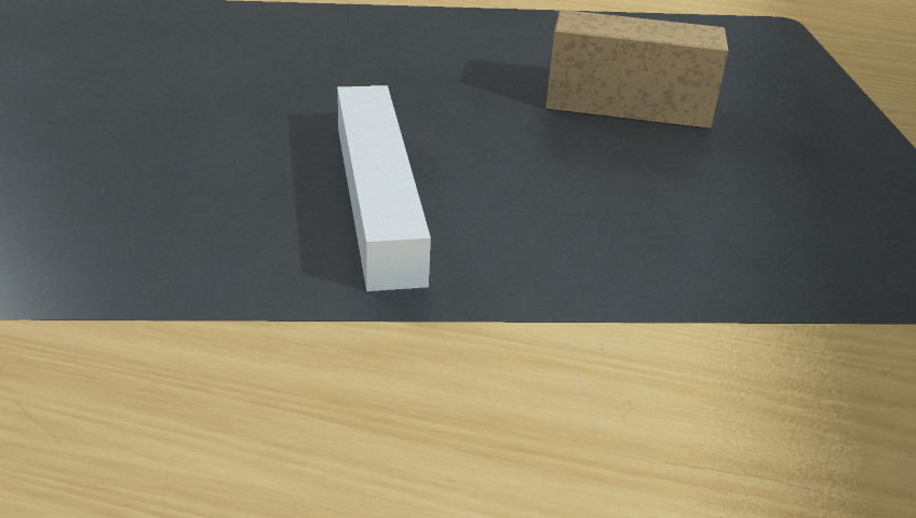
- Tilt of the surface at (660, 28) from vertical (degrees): 90
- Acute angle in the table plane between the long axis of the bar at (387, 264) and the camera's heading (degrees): 13
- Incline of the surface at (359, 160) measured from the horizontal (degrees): 0
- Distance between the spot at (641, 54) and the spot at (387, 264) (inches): 7
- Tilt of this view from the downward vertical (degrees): 55
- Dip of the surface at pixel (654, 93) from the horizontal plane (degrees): 90
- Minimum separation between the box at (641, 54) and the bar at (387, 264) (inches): 3
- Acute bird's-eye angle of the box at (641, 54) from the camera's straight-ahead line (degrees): 83
